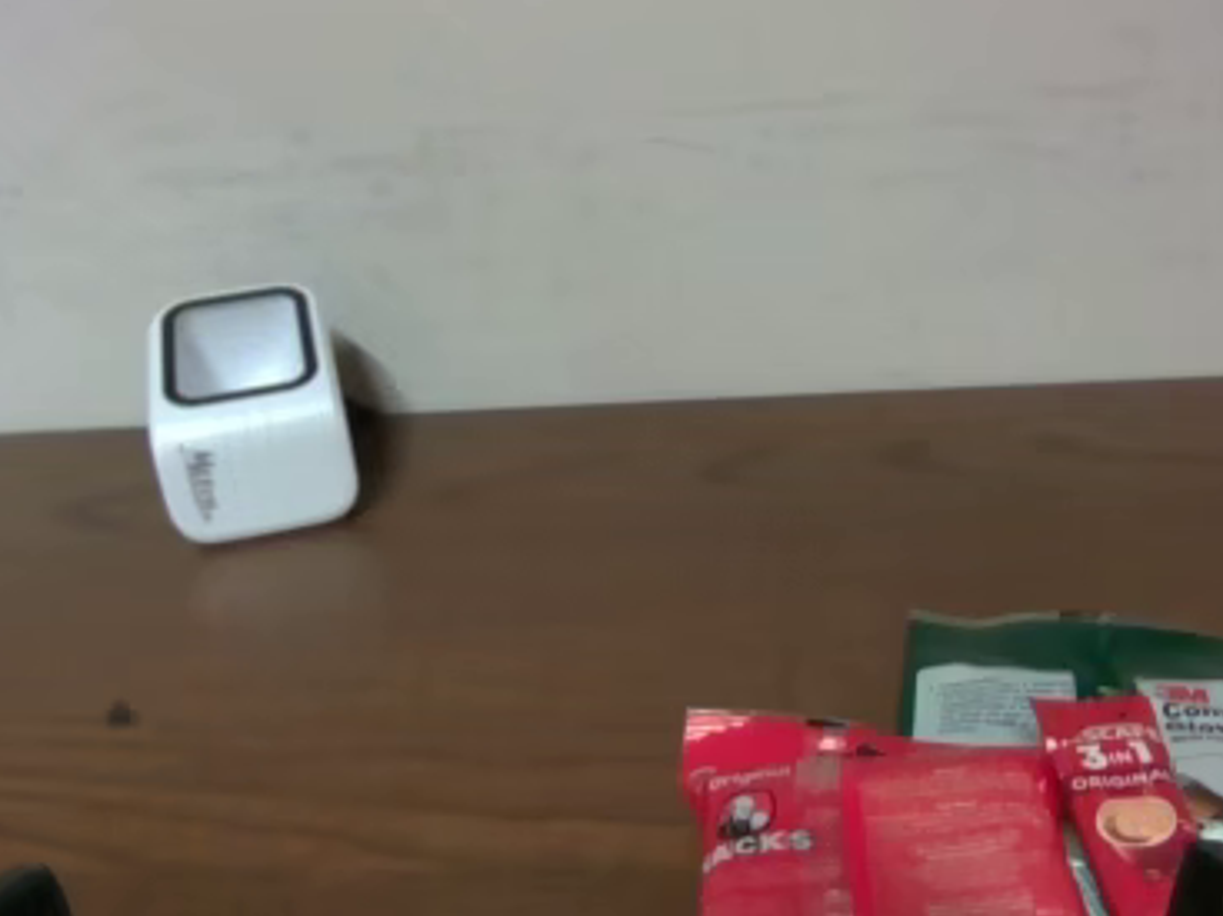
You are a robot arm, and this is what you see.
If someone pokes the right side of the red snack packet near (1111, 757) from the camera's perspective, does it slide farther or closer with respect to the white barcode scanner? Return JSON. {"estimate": "closer"}
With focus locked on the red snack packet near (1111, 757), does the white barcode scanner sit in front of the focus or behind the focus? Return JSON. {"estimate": "behind the focus"}
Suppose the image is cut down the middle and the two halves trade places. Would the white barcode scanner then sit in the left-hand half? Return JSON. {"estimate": "no"}
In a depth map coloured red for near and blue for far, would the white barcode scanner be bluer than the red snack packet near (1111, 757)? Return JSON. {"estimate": "yes"}
